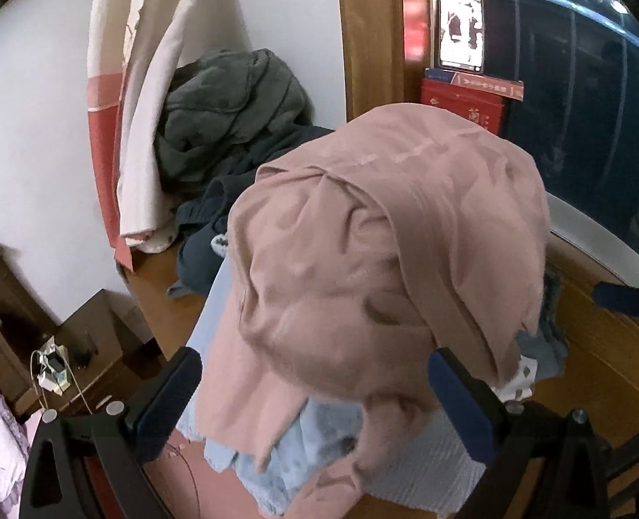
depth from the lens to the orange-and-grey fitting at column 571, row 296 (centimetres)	No orange-and-grey fitting in this image.
